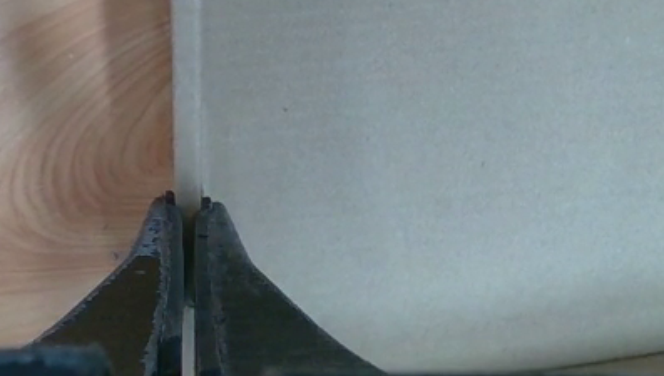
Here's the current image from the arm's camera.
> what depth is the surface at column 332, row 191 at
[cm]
roughly 17.7 centimeters
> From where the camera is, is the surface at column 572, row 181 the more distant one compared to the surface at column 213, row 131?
yes
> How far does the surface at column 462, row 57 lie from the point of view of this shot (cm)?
roughly 17.5 centimeters
